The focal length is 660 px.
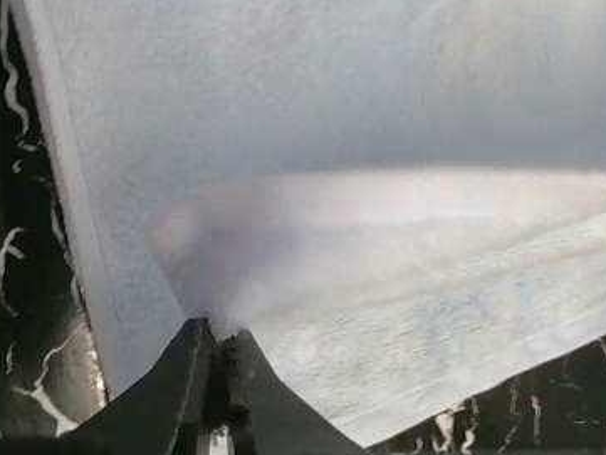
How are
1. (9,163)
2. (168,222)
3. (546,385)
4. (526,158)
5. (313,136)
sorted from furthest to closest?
(546,385) → (526,158) → (313,136) → (168,222) → (9,163)

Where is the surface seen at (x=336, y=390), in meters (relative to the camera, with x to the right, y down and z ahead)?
(0.013, 0.064, 0.257)

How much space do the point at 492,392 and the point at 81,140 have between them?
21.0cm

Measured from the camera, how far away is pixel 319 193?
0.798 feet

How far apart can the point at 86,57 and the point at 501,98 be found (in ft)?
0.558

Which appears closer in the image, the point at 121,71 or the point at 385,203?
the point at 121,71

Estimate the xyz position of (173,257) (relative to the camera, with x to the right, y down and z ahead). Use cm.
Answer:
(-4.3, 1.0, 21.4)

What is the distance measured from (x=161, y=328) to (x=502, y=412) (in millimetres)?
171

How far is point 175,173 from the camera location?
0.221 metres

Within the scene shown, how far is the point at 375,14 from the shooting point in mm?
255

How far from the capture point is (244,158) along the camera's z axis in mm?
232

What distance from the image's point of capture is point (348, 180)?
0.820 feet

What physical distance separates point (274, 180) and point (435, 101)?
7.8cm

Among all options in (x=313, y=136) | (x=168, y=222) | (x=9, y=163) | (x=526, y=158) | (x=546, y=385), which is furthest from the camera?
(x=546, y=385)

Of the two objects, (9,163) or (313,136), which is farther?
(313,136)

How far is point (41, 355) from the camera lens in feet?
0.660

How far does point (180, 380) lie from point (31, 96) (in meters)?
0.131

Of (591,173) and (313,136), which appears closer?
(313,136)

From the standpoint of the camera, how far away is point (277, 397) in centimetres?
10.3

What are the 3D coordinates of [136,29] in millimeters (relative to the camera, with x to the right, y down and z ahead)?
(-55, -65, 214)

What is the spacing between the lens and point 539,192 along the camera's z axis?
0.952ft

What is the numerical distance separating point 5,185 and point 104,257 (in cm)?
3.9

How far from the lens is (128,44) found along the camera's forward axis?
0.700ft
